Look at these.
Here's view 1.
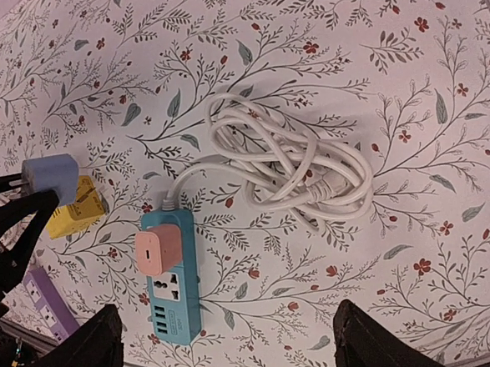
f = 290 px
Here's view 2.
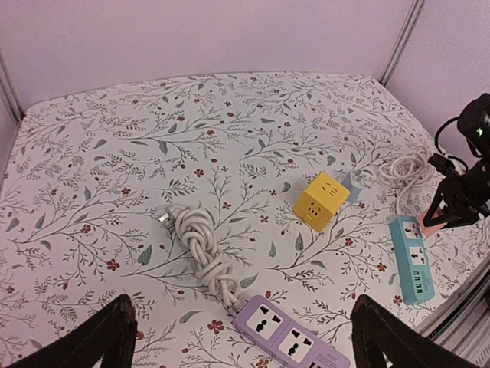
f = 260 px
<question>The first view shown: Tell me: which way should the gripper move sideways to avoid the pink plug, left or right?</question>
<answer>Right.</answer>
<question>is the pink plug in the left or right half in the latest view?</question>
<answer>Right.</answer>
